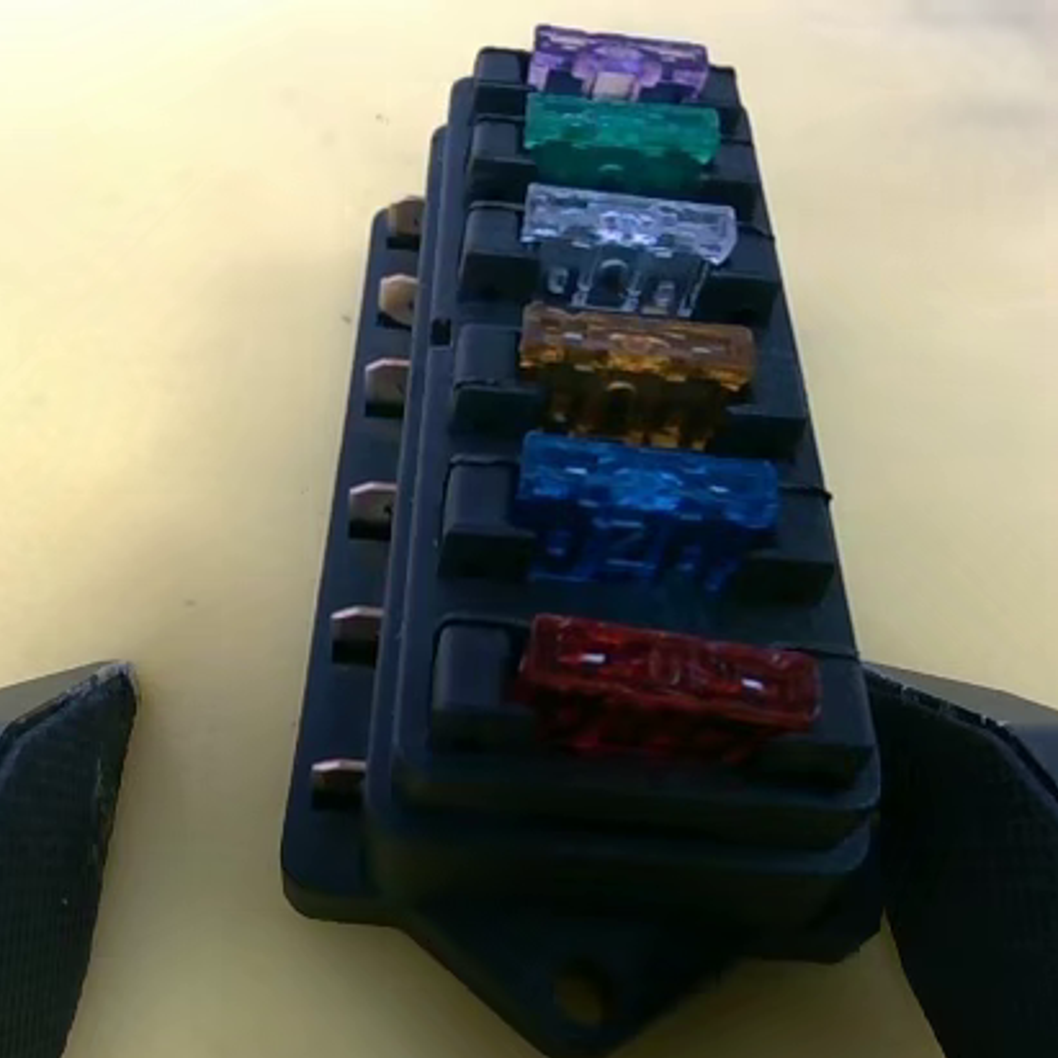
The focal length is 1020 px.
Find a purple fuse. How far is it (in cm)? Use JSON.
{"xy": [611, 65], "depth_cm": 11.4}
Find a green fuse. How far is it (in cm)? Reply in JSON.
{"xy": [588, 142], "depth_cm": 10.6}
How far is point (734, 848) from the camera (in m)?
0.076
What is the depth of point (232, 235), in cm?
14.4
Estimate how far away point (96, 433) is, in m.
0.122
